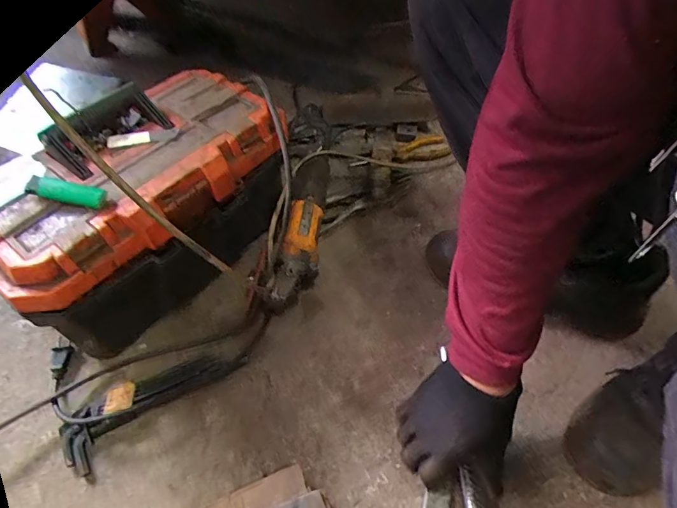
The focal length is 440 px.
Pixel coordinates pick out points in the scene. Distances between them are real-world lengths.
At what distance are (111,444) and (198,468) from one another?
4.43 inches

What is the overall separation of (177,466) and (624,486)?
504 millimetres

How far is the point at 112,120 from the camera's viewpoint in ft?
1.85

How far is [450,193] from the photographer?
2.571ft

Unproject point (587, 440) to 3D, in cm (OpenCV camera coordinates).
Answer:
(27.9, 20.8, 49.3)

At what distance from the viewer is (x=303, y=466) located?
0.52 m

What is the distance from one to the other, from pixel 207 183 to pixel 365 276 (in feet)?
0.92

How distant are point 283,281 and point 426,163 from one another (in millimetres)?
391

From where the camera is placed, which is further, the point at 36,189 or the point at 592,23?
the point at 36,189

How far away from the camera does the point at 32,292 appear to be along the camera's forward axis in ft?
1.43

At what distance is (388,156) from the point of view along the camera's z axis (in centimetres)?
80.9

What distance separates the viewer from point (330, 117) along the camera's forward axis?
84.0 cm

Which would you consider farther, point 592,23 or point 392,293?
point 392,293

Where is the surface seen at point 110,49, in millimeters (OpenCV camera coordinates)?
(-694, -622, 1337)

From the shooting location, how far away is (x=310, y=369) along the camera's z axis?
1.945 feet

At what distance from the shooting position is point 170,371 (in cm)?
57.8

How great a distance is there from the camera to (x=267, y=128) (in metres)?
0.58

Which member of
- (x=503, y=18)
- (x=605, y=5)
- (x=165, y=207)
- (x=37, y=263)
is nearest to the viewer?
(x=605, y=5)

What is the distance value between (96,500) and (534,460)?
510mm

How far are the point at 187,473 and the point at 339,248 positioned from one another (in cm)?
37.4

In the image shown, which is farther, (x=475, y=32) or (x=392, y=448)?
(x=392, y=448)

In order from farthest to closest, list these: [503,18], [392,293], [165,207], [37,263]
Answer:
[392,293] > [165,207] > [37,263] > [503,18]

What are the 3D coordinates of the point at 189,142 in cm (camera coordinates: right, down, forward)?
(-18.4, -13.8, 54.4)
